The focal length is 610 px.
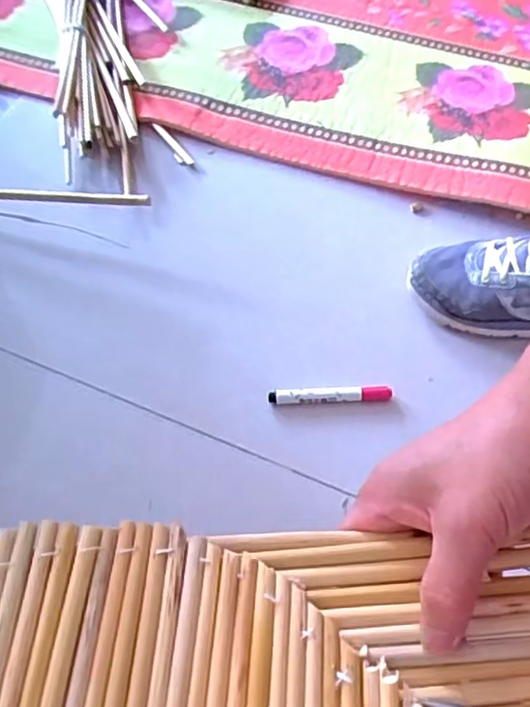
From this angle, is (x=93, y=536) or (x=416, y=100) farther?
(x=416, y=100)

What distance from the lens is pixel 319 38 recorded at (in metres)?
0.787

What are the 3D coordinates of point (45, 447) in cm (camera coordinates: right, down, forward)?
(-18.6, 8.1, 55.0)

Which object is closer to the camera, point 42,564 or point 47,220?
point 42,564

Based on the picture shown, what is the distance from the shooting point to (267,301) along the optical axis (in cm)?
61.8

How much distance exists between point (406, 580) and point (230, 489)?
283 millimetres

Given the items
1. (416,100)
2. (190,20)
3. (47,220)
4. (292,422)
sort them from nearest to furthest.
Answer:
(292,422), (47,220), (416,100), (190,20)

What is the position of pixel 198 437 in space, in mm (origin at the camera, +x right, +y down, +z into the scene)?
(-56, 75, 548)

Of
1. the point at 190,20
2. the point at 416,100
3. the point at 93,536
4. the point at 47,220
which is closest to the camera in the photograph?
the point at 93,536

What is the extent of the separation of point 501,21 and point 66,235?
0.626 metres

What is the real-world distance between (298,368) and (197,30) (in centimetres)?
49.3

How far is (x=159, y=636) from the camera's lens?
0.777ft

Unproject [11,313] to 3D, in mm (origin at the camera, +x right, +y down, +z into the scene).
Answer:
(-240, -37, 619)

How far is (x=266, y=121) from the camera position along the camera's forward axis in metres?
0.726

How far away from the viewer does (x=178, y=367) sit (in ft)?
1.909

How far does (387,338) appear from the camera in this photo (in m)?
0.587

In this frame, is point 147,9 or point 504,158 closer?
point 504,158

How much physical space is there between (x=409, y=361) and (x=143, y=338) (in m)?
0.255

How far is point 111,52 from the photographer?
77.3 centimetres

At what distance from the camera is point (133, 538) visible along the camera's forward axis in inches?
10.18

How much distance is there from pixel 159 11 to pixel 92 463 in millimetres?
624

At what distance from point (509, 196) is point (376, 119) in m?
0.187

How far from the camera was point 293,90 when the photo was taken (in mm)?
749
